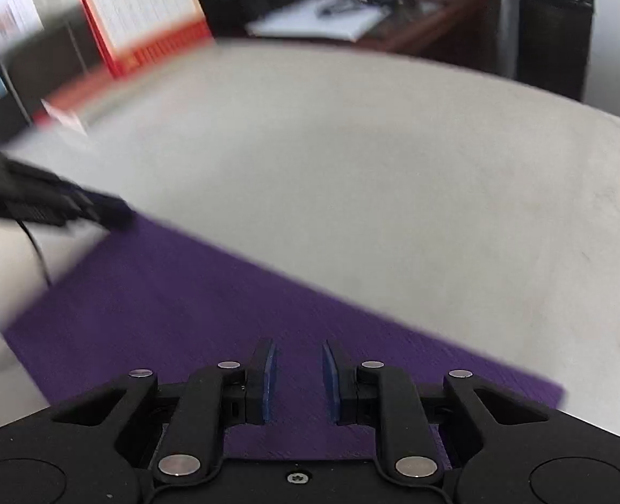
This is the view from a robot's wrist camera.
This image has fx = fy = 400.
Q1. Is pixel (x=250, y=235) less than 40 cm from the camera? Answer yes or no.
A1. yes

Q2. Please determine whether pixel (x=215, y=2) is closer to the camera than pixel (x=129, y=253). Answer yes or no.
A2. no

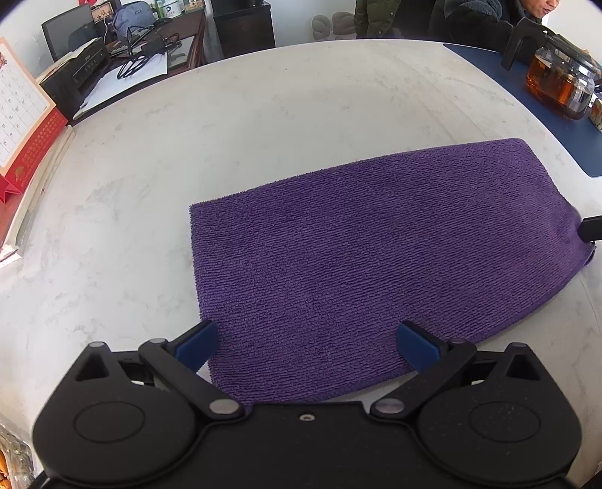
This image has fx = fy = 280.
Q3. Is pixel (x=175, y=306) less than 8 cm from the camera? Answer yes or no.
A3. no

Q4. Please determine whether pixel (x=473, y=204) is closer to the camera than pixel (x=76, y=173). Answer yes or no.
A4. yes

